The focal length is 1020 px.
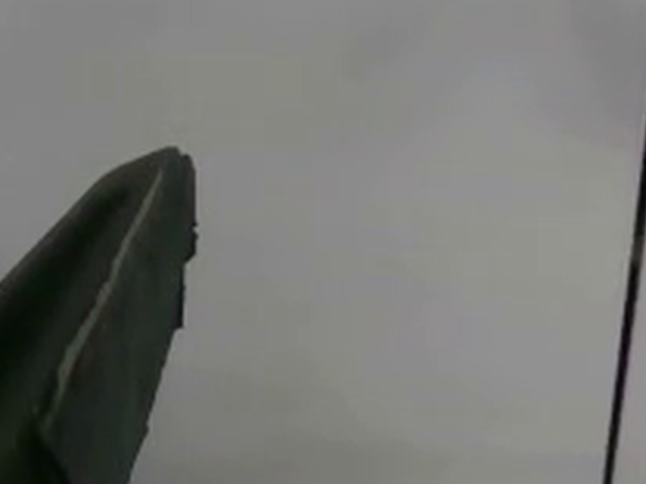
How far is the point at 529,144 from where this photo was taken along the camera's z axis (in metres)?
0.322

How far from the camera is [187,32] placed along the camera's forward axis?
1.023ft

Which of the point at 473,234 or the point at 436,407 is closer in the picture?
the point at 473,234

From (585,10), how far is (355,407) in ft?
0.823

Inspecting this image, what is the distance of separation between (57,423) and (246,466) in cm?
45.8

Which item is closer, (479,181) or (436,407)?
(479,181)

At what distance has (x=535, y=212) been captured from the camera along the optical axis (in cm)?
34.8

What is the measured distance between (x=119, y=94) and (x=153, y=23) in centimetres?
3.5

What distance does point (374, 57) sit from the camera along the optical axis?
30.6cm

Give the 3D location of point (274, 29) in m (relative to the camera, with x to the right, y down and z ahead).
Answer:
(-0.013, -0.062, 0.305)

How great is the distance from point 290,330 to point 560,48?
0.622ft

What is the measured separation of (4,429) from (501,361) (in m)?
0.352

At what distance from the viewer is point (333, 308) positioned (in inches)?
16.35

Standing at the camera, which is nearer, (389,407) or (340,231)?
(340,231)

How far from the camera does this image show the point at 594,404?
0.438 meters

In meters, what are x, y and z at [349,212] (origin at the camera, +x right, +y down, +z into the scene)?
(0.011, -0.010, 0.366)

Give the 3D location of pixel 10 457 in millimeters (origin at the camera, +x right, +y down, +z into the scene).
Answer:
(-24, 17, 88)

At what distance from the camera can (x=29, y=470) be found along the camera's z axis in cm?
9.1

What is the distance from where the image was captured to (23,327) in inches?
3.92

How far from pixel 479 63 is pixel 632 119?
5.1 centimetres

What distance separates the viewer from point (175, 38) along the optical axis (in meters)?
0.314
